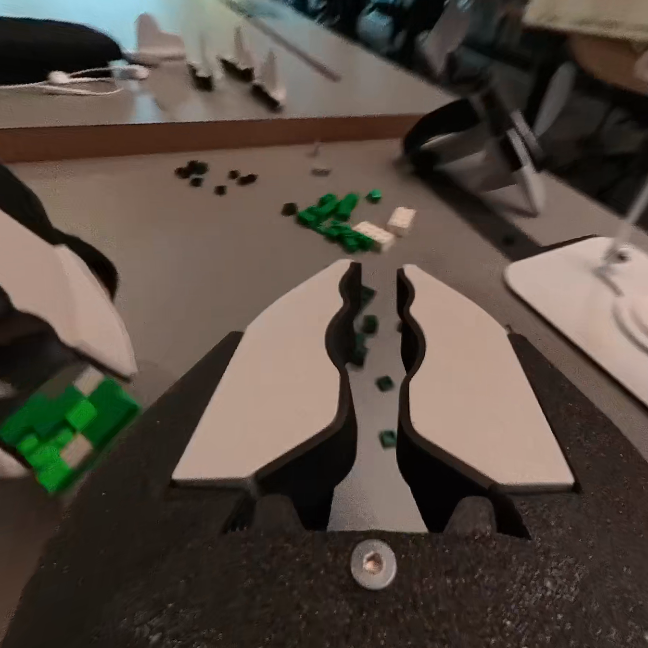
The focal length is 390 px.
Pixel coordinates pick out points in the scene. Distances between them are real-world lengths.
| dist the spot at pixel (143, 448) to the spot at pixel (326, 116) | 47.7cm |
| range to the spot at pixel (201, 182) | 38.6cm |
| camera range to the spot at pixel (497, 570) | 4.9cm |
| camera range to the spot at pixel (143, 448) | 7.4cm |
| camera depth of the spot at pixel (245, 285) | 28.7cm |
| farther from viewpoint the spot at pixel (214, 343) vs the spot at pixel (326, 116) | The spot at pixel (326, 116) |
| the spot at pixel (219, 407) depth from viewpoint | 8.0cm |
